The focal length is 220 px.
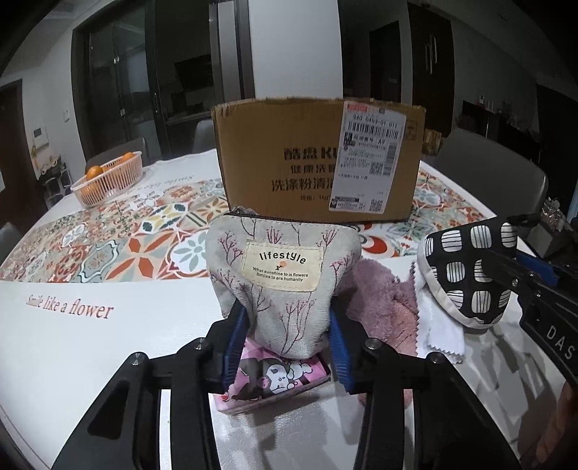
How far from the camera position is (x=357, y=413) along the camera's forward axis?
0.11 metres

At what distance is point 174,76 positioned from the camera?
2.43 meters

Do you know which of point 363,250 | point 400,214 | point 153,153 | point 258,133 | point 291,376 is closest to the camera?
point 291,376

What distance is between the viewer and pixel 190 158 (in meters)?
0.61

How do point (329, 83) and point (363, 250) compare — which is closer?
point (363, 250)

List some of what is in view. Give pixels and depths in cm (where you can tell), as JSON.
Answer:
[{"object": "table", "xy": [90, 346]}, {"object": "pink cartoon tissue pack", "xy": [275, 376], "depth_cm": 10.9}, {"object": "open cardboard box", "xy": [317, 158], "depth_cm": 21.2}, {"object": "purple fluffy cloth", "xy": [382, 307], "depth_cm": 13.5}, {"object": "white cloth", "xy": [439, 325], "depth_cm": 13.0}]

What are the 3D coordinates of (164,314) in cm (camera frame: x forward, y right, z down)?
(17.6, -11.3, 6.3)

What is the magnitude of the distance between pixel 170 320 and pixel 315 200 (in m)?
0.19

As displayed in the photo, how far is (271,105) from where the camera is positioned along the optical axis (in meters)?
0.18

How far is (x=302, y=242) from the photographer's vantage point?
0.13 meters

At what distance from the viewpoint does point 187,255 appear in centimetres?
24.2

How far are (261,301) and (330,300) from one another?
0.04 metres

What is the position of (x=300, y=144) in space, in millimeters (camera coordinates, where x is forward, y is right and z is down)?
(202, 13, -100)

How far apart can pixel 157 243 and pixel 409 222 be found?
1.124 feet

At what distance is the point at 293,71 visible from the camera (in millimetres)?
1096

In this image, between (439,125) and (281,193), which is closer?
(281,193)

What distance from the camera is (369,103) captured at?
17.5 centimetres

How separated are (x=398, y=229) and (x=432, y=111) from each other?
2680mm
